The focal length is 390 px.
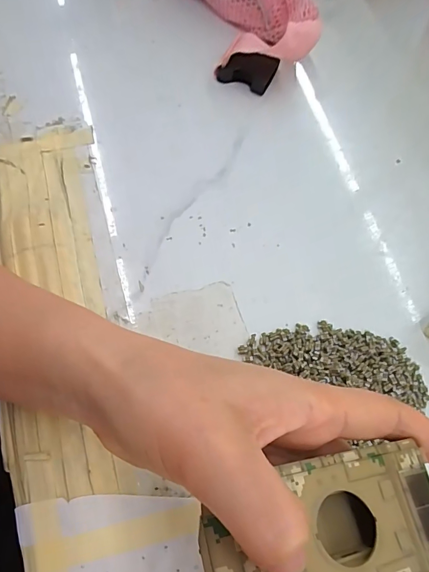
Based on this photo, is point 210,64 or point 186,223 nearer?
point 186,223

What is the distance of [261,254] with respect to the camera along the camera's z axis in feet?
0.955

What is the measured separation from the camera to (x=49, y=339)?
0.148m

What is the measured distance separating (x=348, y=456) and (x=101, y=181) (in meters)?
0.258

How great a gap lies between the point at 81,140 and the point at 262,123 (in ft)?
0.473

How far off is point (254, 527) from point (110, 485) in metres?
0.132

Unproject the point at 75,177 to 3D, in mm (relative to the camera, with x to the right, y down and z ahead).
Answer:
(-108, -74, 310)

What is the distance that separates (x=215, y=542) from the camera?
108 millimetres

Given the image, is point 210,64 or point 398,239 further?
point 210,64

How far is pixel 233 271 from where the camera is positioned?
0.922 ft

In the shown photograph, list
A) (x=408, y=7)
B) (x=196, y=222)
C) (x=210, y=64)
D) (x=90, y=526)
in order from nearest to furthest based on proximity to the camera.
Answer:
(x=90, y=526)
(x=196, y=222)
(x=210, y=64)
(x=408, y=7)

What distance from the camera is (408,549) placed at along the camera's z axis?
12.9cm

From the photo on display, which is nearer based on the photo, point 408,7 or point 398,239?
point 398,239

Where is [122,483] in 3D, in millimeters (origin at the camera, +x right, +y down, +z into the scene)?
(-52, 112, 194)

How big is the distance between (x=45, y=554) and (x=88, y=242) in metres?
0.202

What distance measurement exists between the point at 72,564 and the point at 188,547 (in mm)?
62

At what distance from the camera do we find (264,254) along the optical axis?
0.957 feet

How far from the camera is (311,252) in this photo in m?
0.301

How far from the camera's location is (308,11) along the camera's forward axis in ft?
1.216

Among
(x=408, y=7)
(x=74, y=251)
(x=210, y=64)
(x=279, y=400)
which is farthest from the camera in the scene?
(x=408, y=7)

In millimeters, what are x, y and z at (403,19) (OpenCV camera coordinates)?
(167, -229, 458)

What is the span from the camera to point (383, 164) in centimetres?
34.7

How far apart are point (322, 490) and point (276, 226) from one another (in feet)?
0.688
